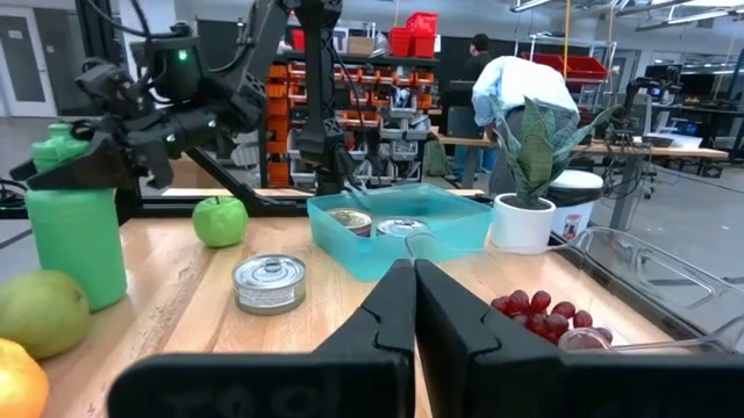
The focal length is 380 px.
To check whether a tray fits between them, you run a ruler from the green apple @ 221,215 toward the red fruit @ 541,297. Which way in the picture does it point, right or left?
Right.

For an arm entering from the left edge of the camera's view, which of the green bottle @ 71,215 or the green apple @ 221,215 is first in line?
The green bottle.

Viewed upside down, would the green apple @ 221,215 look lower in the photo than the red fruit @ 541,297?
Yes.

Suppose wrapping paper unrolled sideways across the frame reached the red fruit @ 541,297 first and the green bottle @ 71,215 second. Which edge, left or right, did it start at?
Right.

